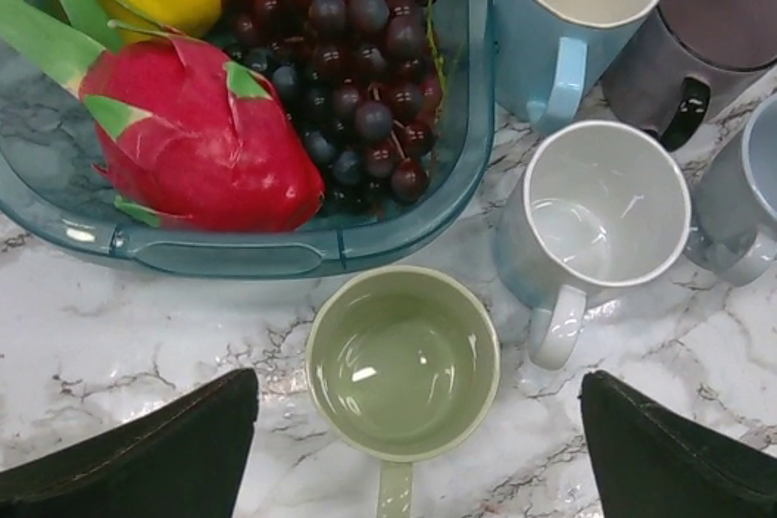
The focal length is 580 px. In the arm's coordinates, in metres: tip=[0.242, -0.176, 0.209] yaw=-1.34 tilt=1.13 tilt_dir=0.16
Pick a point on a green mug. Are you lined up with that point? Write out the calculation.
Green mug: pixel (403, 350)
Spot straight below the gripper: (385, 426)
Gap right in the picture ≈ 0.010 m
Gap up in the picture ≈ 0.044 m
Picture right, in the arm's axes = (cos(yaw), sin(yaw)) = (cos(-1.34), sin(-1.34)) = (0.229, -0.973)
Picture up, in the arm's axes = (-sin(yaw), cos(yaw)) = (0.973, 0.229)
Move = gap right × picture right + gap up × picture up = 0.010 × (0.229, -0.973) + 0.044 × (0.973, 0.229) = (0.045, 0.000) m
Goal = tip + move = (0.242, -0.176) + (0.045, 0.000) = (0.287, -0.176) m
Distance to move = √(0.045² + 0.000²) = 0.045 m
Lined up (within 0.02 m)? 0.045 ≥ 0.02, so no
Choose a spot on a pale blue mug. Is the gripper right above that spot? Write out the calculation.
Pale blue mug: pixel (571, 34)
Spot straight below the gripper: (385, 426)
Gap right in the picture ≈ 0.083 m
Gap up in the picture ≈ 0.185 m
Picture right, in the arm's axes = (cos(yaw), sin(yaw)) = (cos(-1.34), sin(-1.34)) = (0.229, -0.973)
Picture up, in the arm's axes = (-sin(yaw), cos(yaw)) = (0.973, 0.229)
Move = gap right × picture right + gap up × picture up = 0.083 × (0.229, -0.973) + 0.185 × (0.973, 0.229) = (0.199, -0.038) m
Goal = tip + move = (0.242, -0.176) + (0.199, -0.038) = (0.441, -0.214) m
Distance to move = √(0.199² + (-0.038)²) = 0.203 m
Lined up (within 0.02 m)? 0.203 ≥ 0.02, so no
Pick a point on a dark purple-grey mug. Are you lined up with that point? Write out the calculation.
Dark purple-grey mug: pixel (721, 27)
Spot straight below the gripper: (385, 426)
Gap right in the picture ≈ 0.210 m
Gap up in the picture ≈ 0.252 m
Picture right, in the arm's axes = (cos(yaw), sin(yaw)) = (cos(-1.34), sin(-1.34)) = (0.229, -0.973)
Picture up, in the arm's axes = (-sin(yaw), cos(yaw)) = (0.973, 0.229)
Move = gap right × picture right + gap up × picture up = 0.210 × (0.229, -0.973) + 0.252 × (0.973, 0.229) = (0.293, -0.147) m
Goal = tip + move = (0.242, -0.176) + (0.293, -0.147) = (0.535, -0.323) m
Distance to move = √(0.293² + (-0.147)²) = 0.328 m
Lined up (within 0.02 m)? 0.328 ≥ 0.02, so no
